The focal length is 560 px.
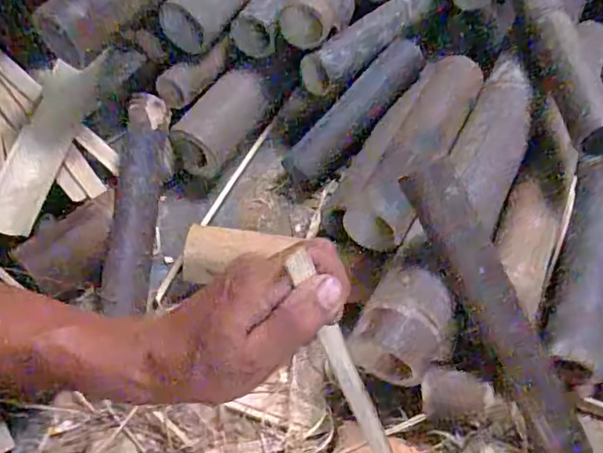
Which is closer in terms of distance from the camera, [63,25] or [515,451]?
[515,451]

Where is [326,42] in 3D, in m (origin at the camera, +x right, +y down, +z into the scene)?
(0.033, -0.242, 0.750)

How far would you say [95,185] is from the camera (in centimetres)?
69.8

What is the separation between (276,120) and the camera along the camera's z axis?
77.0 centimetres

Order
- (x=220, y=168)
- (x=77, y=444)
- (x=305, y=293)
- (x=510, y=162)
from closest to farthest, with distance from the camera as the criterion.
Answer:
(x=305, y=293)
(x=77, y=444)
(x=510, y=162)
(x=220, y=168)

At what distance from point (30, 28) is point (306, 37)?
1.123 ft

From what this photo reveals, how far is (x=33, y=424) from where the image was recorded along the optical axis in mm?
566

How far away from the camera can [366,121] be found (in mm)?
775

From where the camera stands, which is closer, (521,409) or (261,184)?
(521,409)

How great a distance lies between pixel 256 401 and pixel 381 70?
0.465 metres

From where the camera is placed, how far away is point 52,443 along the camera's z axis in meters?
0.566

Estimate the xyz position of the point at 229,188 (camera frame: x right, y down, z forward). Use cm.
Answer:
(-9.8, -5.2, 76.2)

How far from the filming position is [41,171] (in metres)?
0.685

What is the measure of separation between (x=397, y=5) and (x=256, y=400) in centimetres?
56.7

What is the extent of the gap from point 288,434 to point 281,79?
460 millimetres

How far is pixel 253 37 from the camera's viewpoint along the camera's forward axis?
0.766 metres

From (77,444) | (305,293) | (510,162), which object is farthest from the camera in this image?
(510,162)

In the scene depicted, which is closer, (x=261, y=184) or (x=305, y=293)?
(x=305, y=293)

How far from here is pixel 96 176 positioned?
2.315 feet

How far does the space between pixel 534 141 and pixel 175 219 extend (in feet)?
1.535

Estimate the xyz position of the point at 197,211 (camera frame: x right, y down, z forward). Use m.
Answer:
(-0.140, -0.019, 0.750)

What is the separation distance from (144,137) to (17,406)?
0.345 m

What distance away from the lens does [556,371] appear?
0.601m
